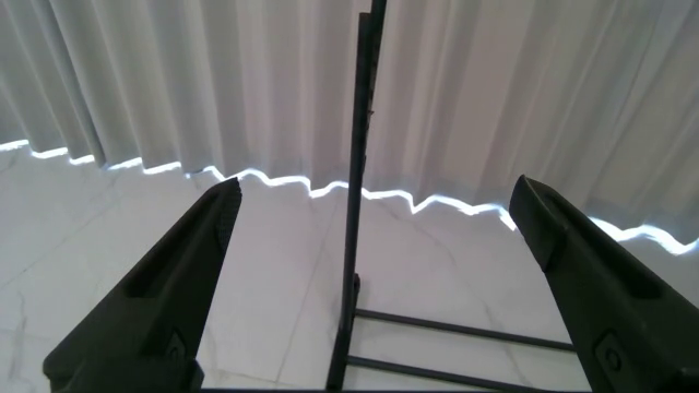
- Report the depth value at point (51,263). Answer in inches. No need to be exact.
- 40 inches
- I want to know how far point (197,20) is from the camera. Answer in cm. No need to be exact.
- 117 centimeters
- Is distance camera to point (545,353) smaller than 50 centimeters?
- no
